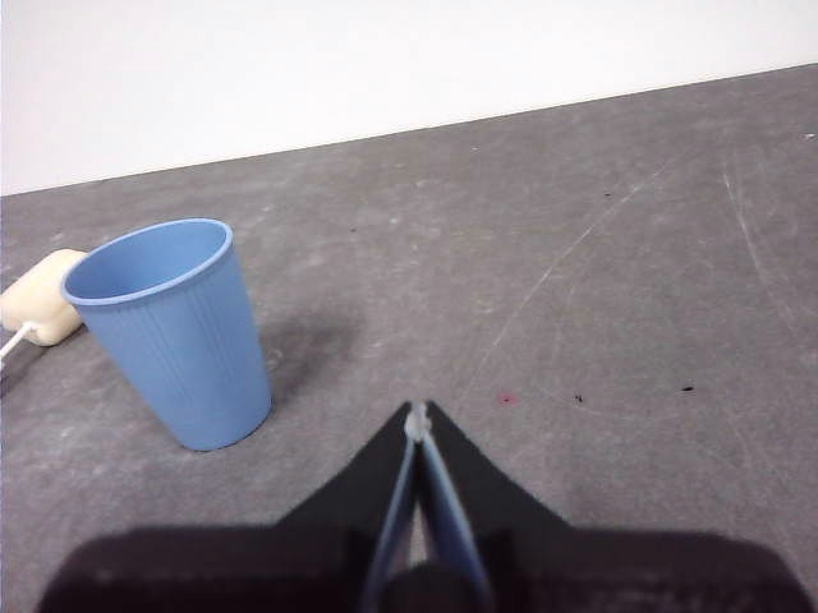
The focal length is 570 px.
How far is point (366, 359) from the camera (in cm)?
35.5
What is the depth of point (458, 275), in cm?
41.7
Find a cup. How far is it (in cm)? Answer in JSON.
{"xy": [173, 333], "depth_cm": 25.3}
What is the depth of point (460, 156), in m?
0.63
